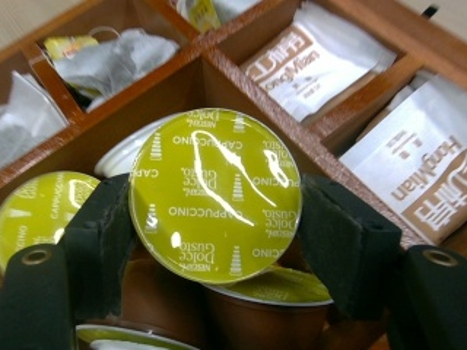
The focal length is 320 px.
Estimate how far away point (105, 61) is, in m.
0.143
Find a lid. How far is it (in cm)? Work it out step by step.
Position in the image: (215, 199)
Endpoints: (215, 108), (215, 282)
Apparent span = 282 - 108 = 174 px
True span ≈ 4.6 cm
Distance = focal length × true span / apparent span = 320 × 4.6 / 174 = 8.5 cm
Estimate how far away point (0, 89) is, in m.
0.161
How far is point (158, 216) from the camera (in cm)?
8.7
